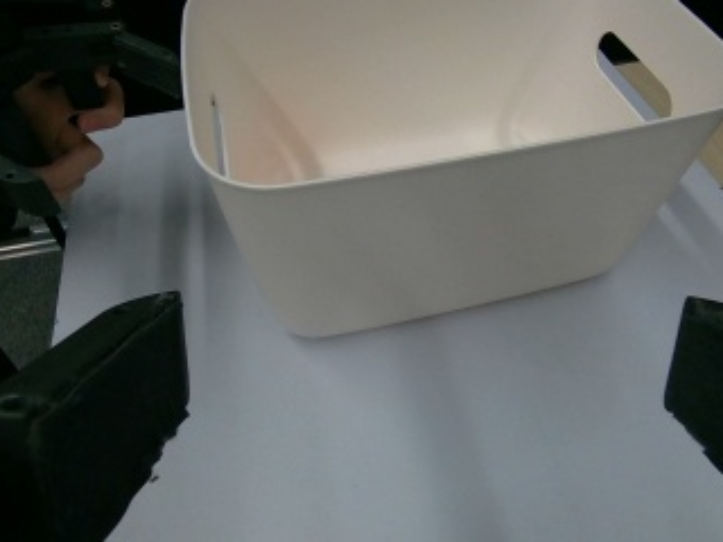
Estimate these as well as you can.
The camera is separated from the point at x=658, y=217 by 14.3 inches.
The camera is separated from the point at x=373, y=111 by 15.1 inches.
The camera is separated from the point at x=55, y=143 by 12.1 inches.
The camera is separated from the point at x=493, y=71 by 14.9 inches.
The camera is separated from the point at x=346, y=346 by 12.2 inches.
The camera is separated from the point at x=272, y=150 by 14.8 inches.
